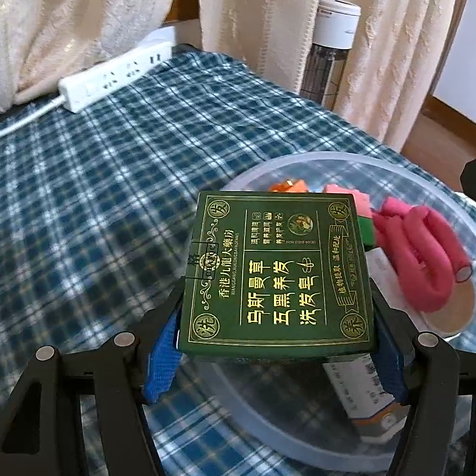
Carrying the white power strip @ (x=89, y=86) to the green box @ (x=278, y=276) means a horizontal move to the right in the frame.
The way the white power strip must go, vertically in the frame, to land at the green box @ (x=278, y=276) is down.
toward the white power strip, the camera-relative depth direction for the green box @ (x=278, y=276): farther
